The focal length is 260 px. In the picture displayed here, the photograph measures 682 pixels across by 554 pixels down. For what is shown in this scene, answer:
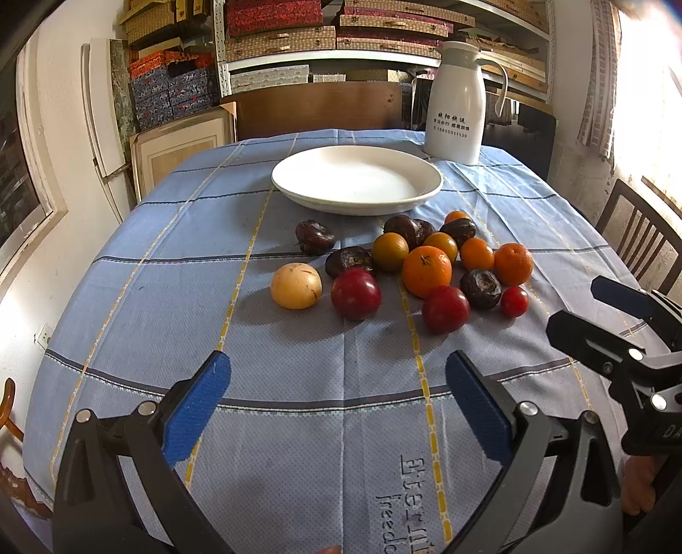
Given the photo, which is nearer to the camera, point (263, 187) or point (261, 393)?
point (261, 393)

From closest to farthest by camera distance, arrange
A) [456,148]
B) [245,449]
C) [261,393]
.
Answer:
[245,449] → [261,393] → [456,148]

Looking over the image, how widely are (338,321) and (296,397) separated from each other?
74 mm

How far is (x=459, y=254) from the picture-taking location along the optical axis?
0.271 m

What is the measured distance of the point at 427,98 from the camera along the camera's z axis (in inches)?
39.85

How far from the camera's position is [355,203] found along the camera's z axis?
0.924 ft

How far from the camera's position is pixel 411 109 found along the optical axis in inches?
42.41

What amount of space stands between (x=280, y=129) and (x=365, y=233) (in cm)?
111.6

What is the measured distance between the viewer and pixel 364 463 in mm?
131

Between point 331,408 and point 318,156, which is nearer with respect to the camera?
point 331,408

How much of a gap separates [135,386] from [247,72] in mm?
1397

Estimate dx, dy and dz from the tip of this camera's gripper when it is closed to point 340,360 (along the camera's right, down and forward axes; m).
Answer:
(0.003, 0.025, 0.058)

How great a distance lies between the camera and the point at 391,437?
0.143 meters

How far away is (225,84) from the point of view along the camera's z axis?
0.949 m

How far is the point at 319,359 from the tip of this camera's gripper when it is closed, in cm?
6.5

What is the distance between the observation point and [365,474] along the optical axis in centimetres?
12.6

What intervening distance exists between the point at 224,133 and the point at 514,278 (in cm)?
130.8

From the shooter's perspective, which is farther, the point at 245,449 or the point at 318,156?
the point at 318,156

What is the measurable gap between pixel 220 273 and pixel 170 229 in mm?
158

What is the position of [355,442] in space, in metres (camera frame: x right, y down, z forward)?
(0.012, 0.101, 0.142)

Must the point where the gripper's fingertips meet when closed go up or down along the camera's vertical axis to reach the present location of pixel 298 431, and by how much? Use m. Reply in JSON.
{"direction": "down", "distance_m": 0.063}

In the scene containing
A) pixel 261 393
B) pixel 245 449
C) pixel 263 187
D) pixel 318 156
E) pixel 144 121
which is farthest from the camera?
pixel 144 121

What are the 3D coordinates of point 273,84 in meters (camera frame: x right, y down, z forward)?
(-0.315, -0.974, 1.005)

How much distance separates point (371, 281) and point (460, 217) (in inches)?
6.24

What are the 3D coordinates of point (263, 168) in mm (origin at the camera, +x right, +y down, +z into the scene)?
(-149, -227, 482)

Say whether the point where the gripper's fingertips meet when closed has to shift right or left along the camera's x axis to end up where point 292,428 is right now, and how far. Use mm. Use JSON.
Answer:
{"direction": "left", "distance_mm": 29}

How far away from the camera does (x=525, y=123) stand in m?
1.190
